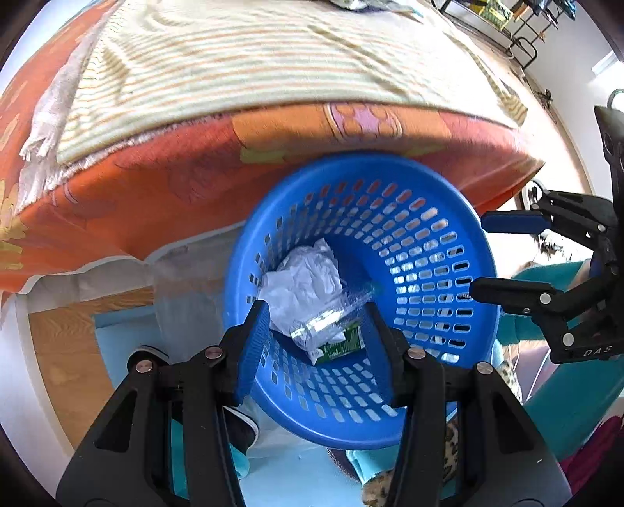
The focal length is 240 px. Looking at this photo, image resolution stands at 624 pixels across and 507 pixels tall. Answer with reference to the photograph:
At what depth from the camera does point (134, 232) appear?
0.17 m

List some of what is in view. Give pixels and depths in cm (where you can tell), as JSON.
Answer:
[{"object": "crumpled white bag", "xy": [302, 279], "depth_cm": 33.2}, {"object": "blue basket", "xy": [424, 249], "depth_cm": 27.7}, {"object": "clear plastic bottle", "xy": [332, 330]}]

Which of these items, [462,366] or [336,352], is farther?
[336,352]

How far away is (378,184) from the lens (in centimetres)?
22.3

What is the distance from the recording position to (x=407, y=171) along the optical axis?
198 millimetres

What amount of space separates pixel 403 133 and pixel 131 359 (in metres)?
0.49

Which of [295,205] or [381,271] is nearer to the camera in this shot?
[295,205]

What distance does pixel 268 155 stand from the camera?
139 millimetres

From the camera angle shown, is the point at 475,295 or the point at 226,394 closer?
the point at 226,394

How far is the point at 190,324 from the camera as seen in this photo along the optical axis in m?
0.36

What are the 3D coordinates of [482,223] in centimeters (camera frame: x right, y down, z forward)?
(12.9, -1.7, 14.9)

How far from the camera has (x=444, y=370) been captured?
6.8cm

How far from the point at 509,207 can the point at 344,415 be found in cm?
77.0

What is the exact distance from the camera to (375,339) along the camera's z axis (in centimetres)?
9.2

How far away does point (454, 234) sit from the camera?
0.22m

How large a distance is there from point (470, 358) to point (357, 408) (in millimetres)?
123

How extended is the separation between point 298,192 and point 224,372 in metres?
0.14

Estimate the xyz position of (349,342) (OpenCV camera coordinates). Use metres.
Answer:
(0.055, 0.145, 0.339)
